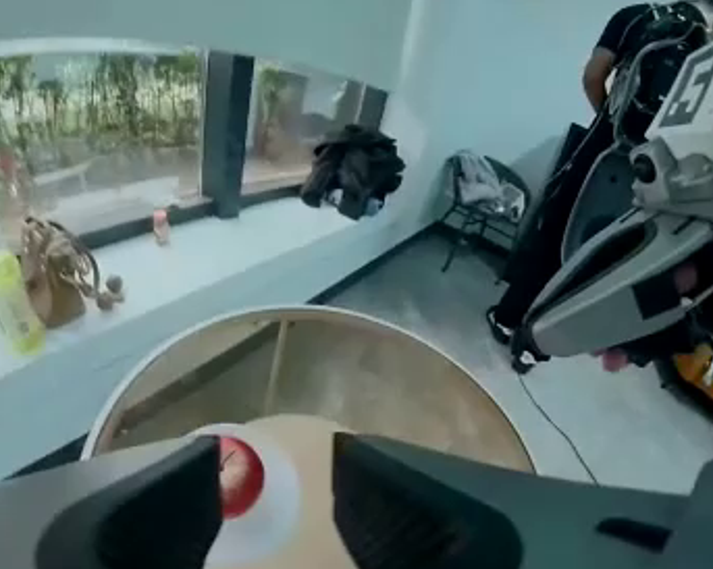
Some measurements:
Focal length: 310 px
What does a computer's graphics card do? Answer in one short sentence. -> It produces the images that are shown on the screen.
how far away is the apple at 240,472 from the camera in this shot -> 0.26m
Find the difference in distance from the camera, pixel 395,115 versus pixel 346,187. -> 0.29m
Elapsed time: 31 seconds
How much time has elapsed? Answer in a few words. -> 31 seconds
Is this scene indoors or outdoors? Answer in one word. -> Indoors
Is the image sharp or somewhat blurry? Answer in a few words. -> Somewhat blurry
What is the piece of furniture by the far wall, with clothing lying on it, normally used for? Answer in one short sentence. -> It is normally used for sitting on.
